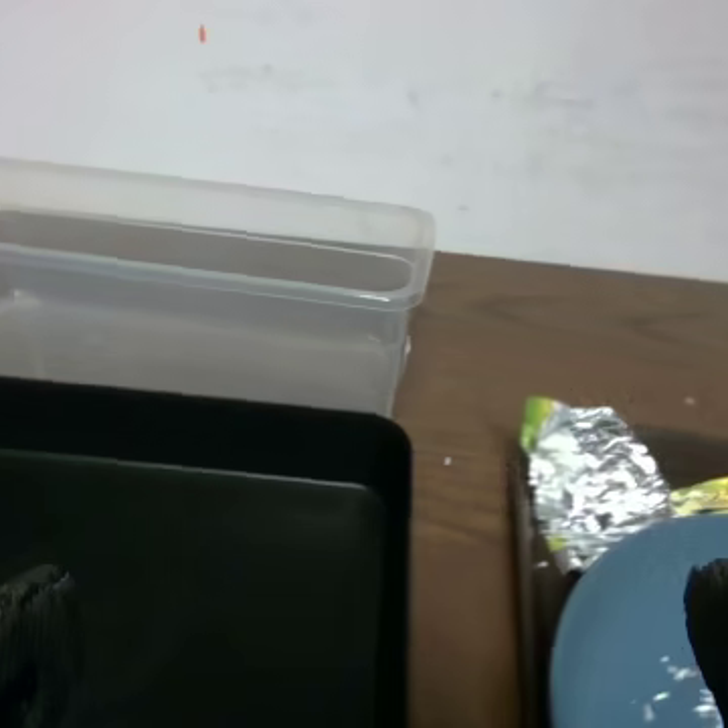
distance gripper fingertips→the large dark blue round dish located at (x=625, y=676)?
1) 10.8 centimetres 2) 2.9 centimetres 3) 5.6 centimetres 4) 20.8 centimetres
4) 20.8 centimetres

